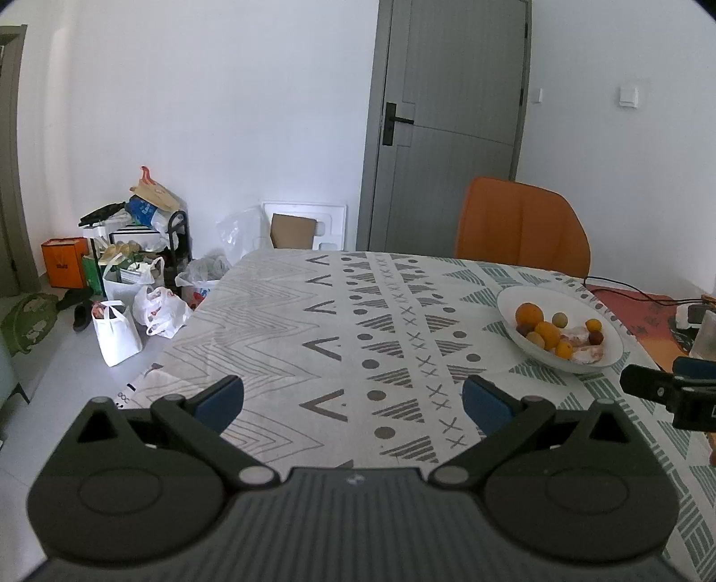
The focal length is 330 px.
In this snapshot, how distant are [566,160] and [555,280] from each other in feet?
3.36

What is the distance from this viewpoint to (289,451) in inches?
9.66

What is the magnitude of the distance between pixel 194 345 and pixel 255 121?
1570 mm

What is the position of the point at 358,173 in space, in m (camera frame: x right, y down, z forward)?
(0.016, -0.671, 1.690)

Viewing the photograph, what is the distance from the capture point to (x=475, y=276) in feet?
1.91

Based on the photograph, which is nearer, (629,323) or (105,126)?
(629,323)

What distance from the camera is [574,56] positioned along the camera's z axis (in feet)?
3.20

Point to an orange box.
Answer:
(64,261)

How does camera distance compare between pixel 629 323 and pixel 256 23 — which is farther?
pixel 256 23

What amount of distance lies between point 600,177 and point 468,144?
797 millimetres

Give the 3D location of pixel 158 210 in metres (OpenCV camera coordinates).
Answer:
(-1.066, -0.482, 1.526)

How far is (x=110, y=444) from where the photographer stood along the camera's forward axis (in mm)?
57

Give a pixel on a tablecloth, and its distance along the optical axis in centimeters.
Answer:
[313,323], 41.1 centimeters

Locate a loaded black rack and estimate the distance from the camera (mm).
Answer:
(147, 241), 1607 mm

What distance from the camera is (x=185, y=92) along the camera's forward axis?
1.39 metres

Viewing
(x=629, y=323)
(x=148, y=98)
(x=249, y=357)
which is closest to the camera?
(x=249, y=357)

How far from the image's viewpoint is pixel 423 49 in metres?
1.36

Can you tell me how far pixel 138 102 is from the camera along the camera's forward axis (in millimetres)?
1365

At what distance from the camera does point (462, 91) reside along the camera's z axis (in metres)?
1.47

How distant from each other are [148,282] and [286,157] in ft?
3.14
